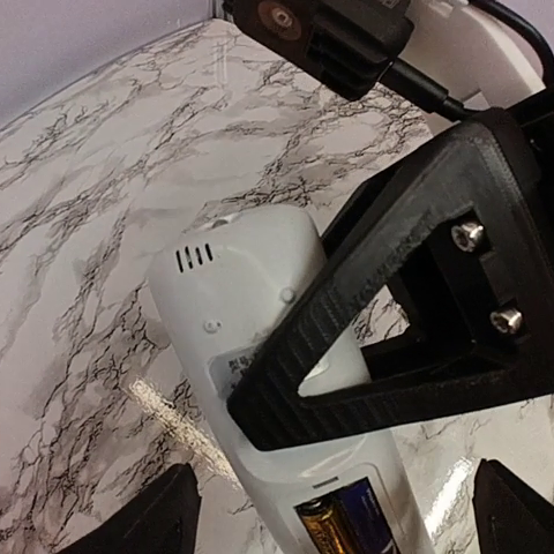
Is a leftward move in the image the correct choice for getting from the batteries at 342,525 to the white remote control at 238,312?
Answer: yes
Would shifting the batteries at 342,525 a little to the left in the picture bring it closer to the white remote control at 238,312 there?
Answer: yes
